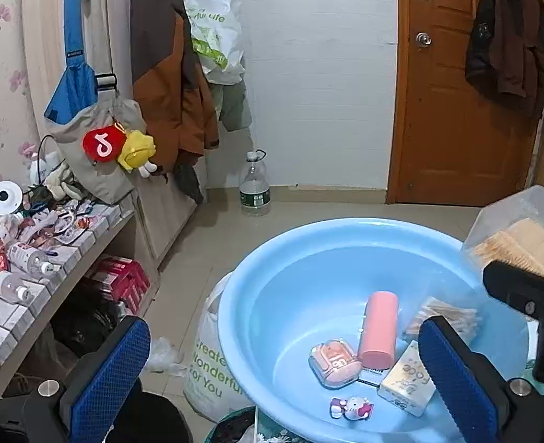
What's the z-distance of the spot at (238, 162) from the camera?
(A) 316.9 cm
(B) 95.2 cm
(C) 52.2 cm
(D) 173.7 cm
(D) 173.7 cm
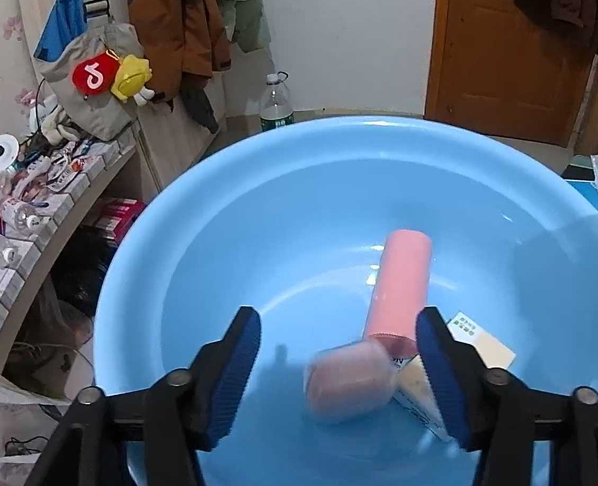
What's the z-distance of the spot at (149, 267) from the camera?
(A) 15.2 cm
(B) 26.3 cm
(A) 15.2 cm
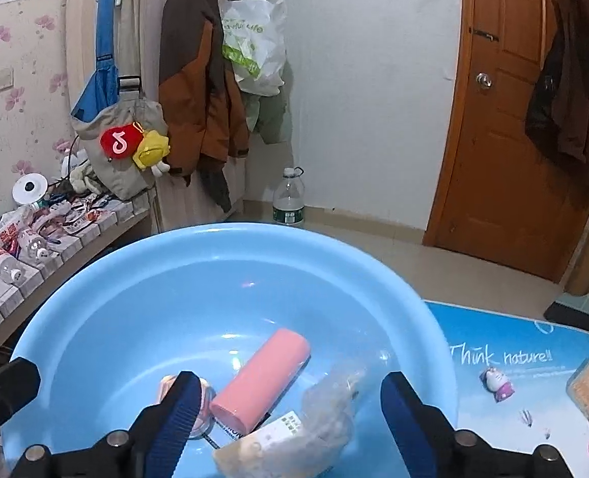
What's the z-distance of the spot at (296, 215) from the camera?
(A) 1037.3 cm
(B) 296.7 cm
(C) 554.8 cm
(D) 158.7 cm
(D) 158.7 cm
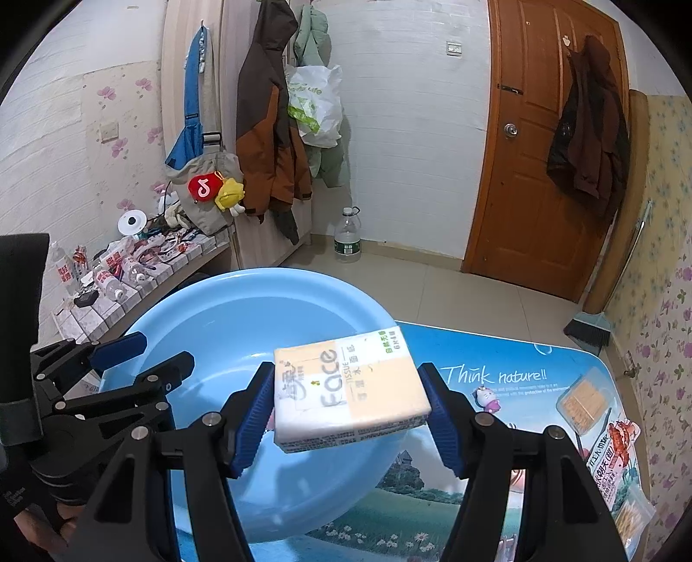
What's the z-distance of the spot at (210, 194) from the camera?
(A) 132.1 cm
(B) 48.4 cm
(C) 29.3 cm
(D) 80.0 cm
(D) 80.0 cm
